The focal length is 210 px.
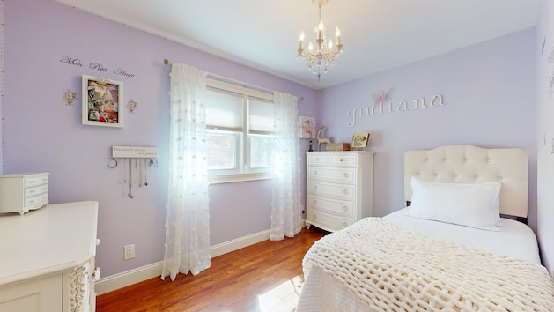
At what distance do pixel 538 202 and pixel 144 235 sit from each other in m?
3.30

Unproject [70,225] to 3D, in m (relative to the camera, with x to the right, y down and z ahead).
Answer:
(-1.02, 0.34, 1.02)

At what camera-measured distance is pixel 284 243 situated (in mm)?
2848

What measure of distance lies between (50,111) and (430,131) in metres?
3.65

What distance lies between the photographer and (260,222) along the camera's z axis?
2.90m

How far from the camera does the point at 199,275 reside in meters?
2.10

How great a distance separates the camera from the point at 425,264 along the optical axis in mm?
1064

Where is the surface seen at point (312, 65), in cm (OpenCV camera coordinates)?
(27, -71, 165)

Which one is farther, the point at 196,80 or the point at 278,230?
the point at 278,230

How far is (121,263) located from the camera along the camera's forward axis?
6.17ft

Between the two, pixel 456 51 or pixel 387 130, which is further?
pixel 387 130

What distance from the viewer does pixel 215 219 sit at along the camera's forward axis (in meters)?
2.49

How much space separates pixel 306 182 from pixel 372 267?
94.0 inches

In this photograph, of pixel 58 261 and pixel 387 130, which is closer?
pixel 58 261

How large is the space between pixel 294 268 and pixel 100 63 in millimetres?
2641

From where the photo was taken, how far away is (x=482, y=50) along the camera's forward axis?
2143 mm

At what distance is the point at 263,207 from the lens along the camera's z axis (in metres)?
2.93

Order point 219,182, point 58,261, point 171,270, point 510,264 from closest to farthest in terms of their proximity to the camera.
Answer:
1. point 58,261
2. point 510,264
3. point 171,270
4. point 219,182

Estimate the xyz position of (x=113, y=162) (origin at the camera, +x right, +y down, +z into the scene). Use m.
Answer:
(-1.45, 0.06, 1.84)

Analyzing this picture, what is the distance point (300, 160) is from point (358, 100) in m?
1.26

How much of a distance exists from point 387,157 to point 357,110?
2.69 ft

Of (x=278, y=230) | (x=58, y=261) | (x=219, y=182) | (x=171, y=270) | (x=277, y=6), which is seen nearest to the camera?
(x=58, y=261)

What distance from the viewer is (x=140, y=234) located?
77.8 inches
